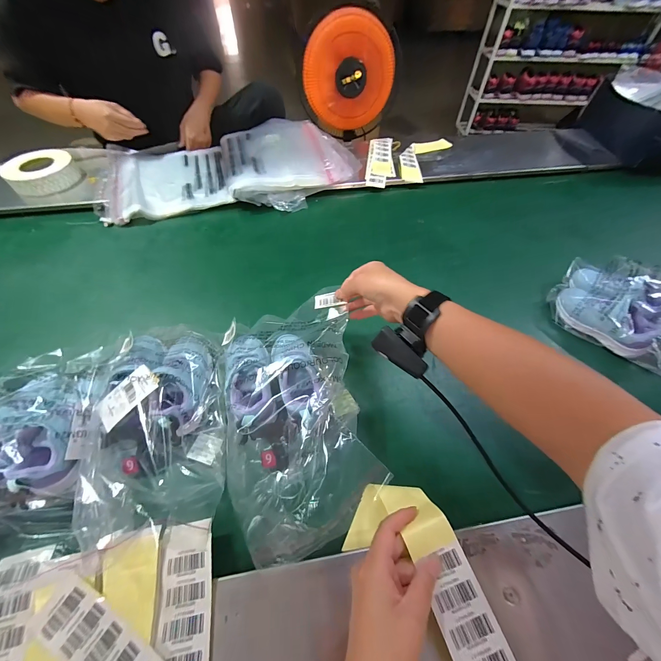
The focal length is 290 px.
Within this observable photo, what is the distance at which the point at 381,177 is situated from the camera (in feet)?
2.570

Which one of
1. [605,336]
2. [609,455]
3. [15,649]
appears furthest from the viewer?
[605,336]

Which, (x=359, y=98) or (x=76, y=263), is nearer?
(x=76, y=263)

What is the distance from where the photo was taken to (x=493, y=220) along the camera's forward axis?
68.0cm

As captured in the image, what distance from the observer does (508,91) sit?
1.898m

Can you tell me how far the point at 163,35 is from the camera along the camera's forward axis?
750mm

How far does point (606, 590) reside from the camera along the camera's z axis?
217 millimetres

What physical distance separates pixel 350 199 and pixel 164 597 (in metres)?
0.798

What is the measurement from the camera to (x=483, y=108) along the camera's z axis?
6.526 feet

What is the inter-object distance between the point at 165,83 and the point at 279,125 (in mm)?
398

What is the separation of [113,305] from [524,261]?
85.7 centimetres

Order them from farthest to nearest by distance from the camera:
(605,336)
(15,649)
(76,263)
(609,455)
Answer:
1. (76,263)
2. (605,336)
3. (15,649)
4. (609,455)

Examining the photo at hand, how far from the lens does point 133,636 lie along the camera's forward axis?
27.1 centimetres

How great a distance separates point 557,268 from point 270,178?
675 mm

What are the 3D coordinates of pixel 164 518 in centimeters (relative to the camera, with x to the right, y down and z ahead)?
(-14.7, 16.6, 25.4)

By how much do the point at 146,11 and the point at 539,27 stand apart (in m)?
2.072

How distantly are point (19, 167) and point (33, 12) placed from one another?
328 millimetres

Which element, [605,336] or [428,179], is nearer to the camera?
[605,336]

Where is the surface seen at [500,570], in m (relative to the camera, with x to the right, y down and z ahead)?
(0.240, 0.337, 0.403)

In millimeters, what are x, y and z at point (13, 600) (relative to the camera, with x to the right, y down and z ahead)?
(-311, 265, 281)

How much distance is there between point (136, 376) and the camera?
1.246 ft

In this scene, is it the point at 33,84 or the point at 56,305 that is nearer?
the point at 56,305

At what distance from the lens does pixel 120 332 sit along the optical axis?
54.9cm
